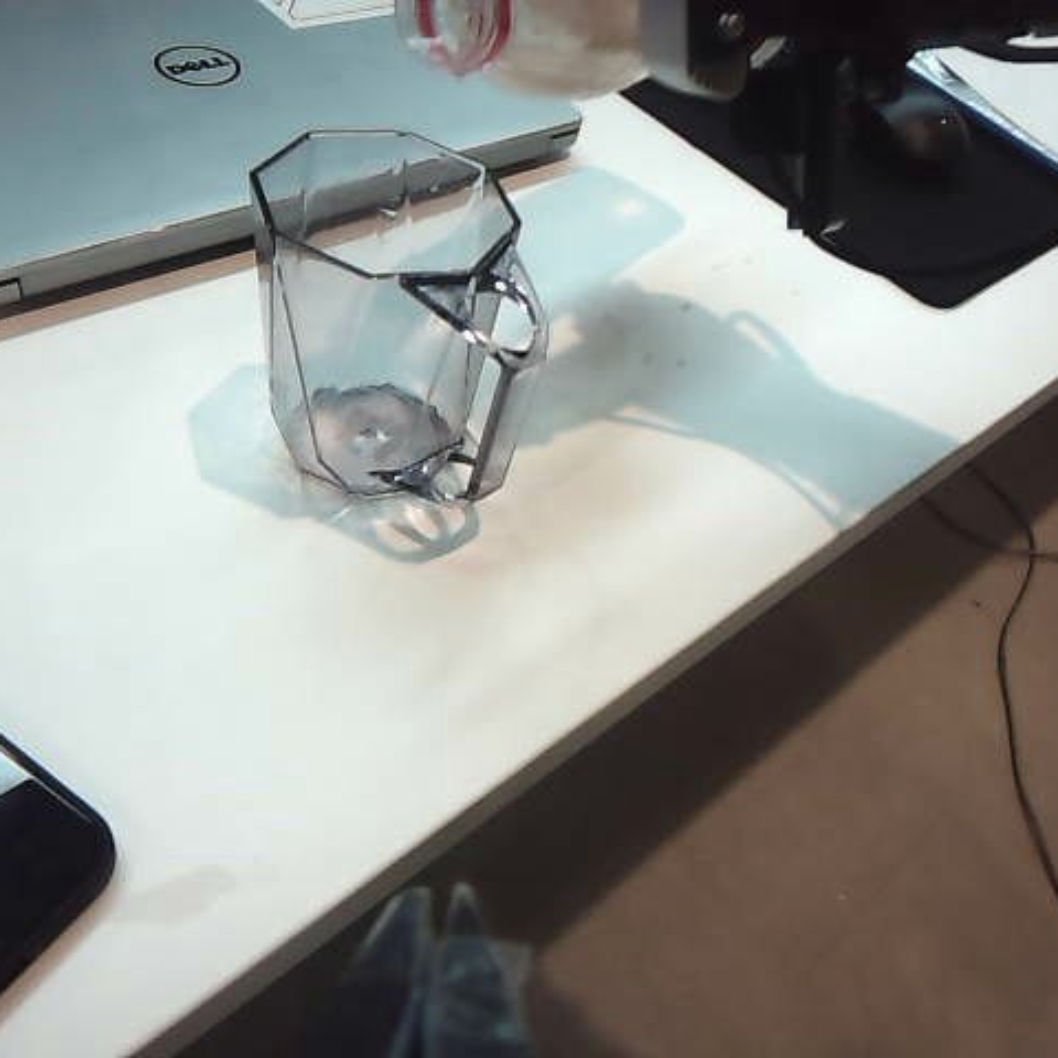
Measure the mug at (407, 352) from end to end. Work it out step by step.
Actual size ≈ 12.4 cm
Edge pixels: (387, 130), (421, 503)
Size in the image = √((421 - 387)² + (503 - 130)²) = 375 px
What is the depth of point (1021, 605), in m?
1.433
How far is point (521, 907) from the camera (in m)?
1.027
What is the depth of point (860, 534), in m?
0.411
